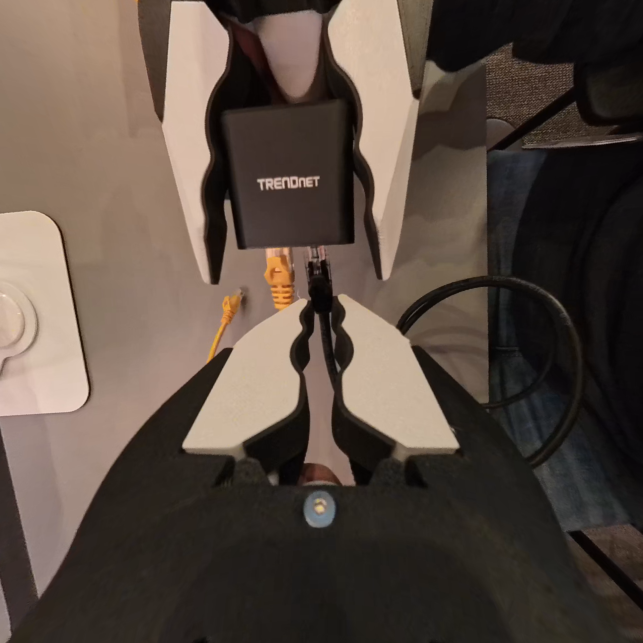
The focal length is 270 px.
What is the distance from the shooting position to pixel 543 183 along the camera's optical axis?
0.289 meters

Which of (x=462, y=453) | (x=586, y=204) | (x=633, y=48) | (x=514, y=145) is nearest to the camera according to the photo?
(x=462, y=453)

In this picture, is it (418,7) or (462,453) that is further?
(418,7)

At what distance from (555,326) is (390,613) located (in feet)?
1.056

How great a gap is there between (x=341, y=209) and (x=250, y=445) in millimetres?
91

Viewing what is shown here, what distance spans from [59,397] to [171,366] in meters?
0.139

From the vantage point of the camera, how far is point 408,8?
9.1 cm

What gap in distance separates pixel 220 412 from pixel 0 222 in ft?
1.354

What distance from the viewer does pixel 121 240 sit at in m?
0.294

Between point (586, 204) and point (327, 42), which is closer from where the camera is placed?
point (327, 42)

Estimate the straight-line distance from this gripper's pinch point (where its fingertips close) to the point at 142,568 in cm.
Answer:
11.5

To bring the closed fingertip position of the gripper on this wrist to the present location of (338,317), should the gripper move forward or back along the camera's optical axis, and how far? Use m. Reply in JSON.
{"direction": "back", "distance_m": 0.029}

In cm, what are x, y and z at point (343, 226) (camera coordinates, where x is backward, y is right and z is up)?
(-11.2, 0.9, 3.9)

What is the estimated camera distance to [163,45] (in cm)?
10.1

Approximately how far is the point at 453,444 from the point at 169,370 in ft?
1.052

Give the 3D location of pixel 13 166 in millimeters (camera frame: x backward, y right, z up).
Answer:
(-290, -331, 166)

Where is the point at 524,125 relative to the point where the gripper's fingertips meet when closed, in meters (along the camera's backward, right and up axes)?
(-0.554, 0.525, 0.497)

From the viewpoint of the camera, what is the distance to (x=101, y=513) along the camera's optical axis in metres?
0.052

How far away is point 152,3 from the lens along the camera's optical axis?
0.099 metres

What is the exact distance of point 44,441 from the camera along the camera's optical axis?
12.85 inches

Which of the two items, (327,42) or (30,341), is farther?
(30,341)

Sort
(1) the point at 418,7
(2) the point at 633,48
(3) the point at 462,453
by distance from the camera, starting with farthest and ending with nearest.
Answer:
(2) the point at 633,48 > (1) the point at 418,7 > (3) the point at 462,453

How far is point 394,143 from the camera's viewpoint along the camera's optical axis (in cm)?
9.7

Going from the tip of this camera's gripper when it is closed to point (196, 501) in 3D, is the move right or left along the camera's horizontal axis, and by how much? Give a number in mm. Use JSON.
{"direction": "left", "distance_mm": 23}

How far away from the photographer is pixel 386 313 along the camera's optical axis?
290mm

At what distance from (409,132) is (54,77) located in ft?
1.305

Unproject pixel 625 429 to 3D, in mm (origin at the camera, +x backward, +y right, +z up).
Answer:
(-257, 290, -103)
